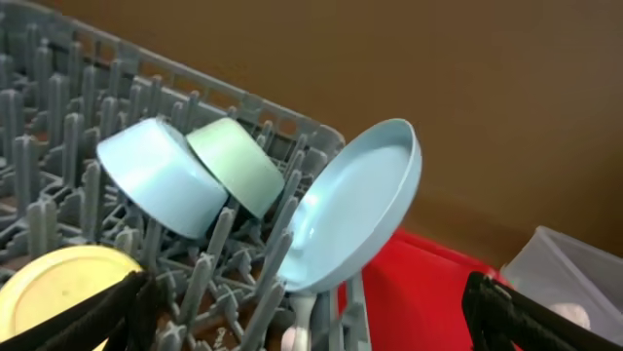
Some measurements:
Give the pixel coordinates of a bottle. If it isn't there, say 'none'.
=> none
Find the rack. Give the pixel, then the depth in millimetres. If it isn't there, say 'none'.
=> <58, 108>, 323 millimetres
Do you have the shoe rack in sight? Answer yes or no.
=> No
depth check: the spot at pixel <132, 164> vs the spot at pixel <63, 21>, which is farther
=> The spot at pixel <63, 21>
